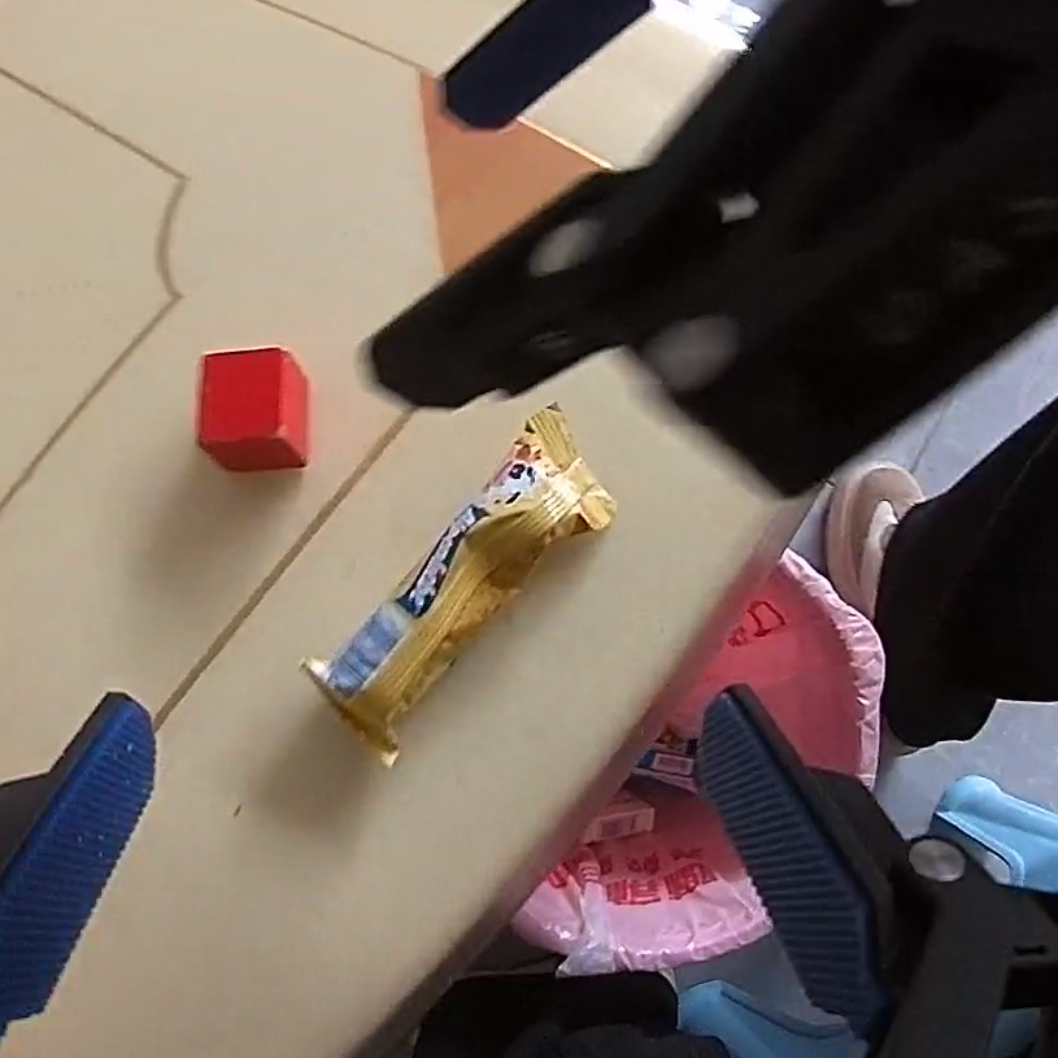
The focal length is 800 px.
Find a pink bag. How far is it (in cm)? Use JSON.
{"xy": [667, 896], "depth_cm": 45.5}
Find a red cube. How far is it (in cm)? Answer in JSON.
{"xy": [249, 392], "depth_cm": 23.9}
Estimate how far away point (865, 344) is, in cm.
6.0
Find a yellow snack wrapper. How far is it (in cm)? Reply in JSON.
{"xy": [545, 497], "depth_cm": 22.9}
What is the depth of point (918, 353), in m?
0.060
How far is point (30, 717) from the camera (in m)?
0.246
